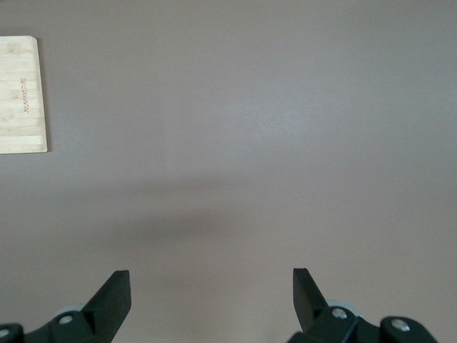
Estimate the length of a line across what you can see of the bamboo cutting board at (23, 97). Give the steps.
Physical size ≈ 24.1 cm
Endpoints: (23, 36), (23, 152)
Size in the image = 152 − 36 = 116 px
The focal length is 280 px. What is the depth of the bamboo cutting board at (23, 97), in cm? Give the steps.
Distance from the camera = focal length × physical size / size in the image = 280 × 24.1 / 116 = 58.2 cm
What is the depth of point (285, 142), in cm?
59.7
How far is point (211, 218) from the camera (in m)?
0.616
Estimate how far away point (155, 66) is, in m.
0.583
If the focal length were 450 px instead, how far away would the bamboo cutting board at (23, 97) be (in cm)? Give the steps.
Distance from the camera = focal length × physical size / size in the image = 450 × 24.1 / 116 = 93.5 cm
